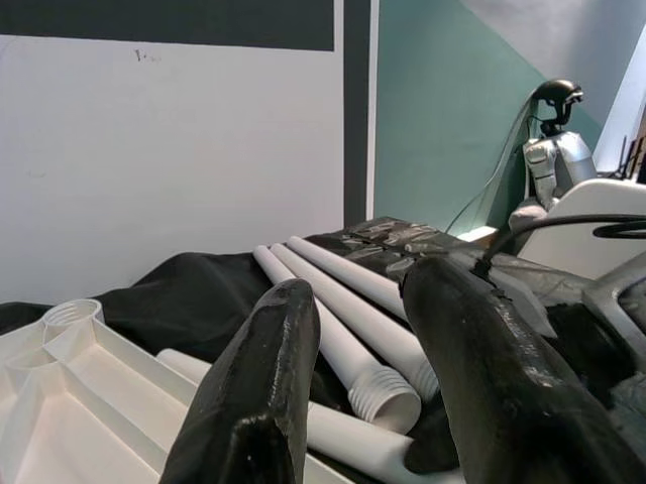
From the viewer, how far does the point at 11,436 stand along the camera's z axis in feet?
0.930

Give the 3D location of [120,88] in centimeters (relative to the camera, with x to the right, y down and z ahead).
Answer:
(-24.4, -17.9, 48.1)

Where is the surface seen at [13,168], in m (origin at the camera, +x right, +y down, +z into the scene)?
(-0.329, -0.075, 0.426)

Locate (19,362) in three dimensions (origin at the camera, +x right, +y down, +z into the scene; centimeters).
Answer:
(-25.6, 10.2, 33.9)

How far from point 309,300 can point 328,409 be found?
0.754 ft

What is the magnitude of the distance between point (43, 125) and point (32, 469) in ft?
1.124

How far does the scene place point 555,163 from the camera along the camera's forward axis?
148.2 cm

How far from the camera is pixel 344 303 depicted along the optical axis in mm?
439

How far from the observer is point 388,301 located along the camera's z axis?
43.9cm

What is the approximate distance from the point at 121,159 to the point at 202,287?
0.602 feet

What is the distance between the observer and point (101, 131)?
47.5 cm

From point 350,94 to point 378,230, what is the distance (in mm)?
248

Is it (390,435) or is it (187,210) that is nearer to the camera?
(390,435)

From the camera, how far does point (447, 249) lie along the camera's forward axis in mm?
614

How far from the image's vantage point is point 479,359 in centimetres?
6.6

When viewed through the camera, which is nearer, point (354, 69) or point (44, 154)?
point (44, 154)

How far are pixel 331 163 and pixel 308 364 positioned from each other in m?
0.674

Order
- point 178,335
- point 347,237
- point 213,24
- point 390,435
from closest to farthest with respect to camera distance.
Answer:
point 390,435 → point 178,335 → point 213,24 → point 347,237

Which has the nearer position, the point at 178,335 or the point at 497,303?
the point at 497,303

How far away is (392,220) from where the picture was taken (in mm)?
764

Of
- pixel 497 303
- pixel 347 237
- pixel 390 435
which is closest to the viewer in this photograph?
pixel 497 303

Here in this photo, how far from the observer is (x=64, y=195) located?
461 mm

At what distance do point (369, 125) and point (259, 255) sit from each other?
0.361 meters
